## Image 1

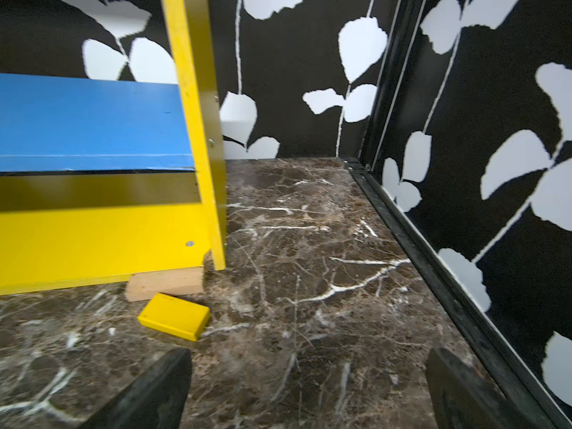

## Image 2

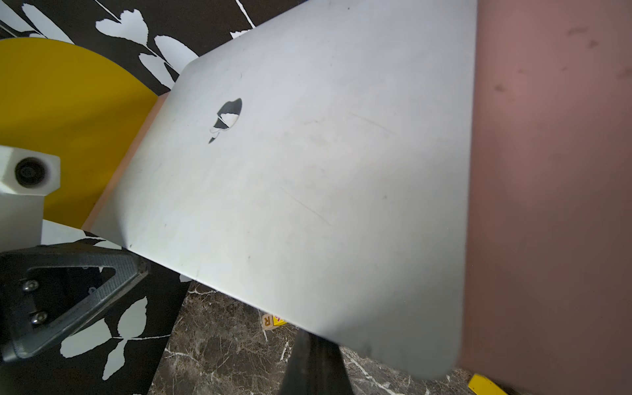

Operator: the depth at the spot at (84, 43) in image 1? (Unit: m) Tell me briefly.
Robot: Around 0.395 m.
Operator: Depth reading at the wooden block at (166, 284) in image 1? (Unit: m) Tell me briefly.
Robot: Estimated at 0.270 m.
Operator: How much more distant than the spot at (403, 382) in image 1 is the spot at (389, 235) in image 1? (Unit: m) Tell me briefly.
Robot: 0.150 m, approximately.
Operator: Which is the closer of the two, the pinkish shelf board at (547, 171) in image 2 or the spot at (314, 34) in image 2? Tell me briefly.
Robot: That would be the pinkish shelf board at (547, 171) in image 2.
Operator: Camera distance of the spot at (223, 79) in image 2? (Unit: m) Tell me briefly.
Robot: 0.206 m.
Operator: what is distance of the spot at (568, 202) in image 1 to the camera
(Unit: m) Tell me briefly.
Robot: Depth: 0.238 m.
